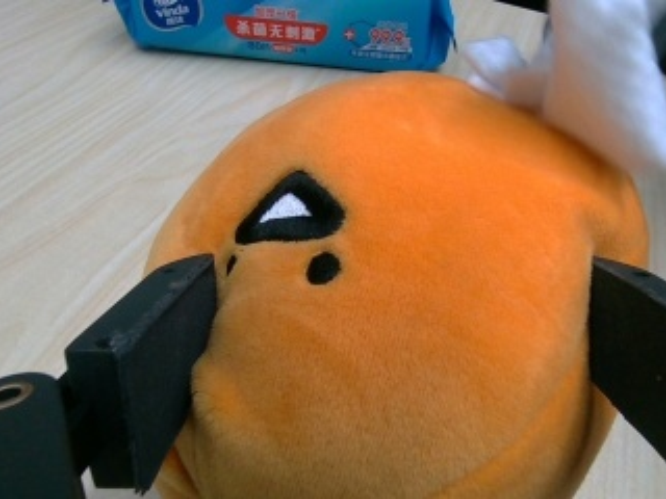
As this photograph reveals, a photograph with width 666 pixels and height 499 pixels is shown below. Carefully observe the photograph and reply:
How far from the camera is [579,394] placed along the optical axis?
0.08 m

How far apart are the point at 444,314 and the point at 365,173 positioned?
2.9cm

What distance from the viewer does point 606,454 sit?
14.2 centimetres

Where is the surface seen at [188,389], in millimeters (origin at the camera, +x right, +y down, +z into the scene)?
(-25, 24, 78)

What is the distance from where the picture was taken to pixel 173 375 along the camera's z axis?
0.07 meters

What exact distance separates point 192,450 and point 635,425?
7.5cm

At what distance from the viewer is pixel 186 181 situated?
21.8 cm

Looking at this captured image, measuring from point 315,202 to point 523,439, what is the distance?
0.05 meters

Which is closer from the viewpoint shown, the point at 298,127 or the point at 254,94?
the point at 298,127

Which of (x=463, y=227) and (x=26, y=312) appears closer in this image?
(x=463, y=227)

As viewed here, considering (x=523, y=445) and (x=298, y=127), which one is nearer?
(x=523, y=445)

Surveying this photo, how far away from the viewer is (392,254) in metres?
0.08

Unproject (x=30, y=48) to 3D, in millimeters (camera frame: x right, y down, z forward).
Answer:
(-188, -125, 289)

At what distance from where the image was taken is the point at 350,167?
0.08 meters

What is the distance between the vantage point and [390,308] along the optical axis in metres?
0.07

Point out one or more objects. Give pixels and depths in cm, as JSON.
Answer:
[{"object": "orange plush toy", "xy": [404, 312], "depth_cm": 7.3}]

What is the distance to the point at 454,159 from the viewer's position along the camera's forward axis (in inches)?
3.23

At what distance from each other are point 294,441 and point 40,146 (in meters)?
0.23
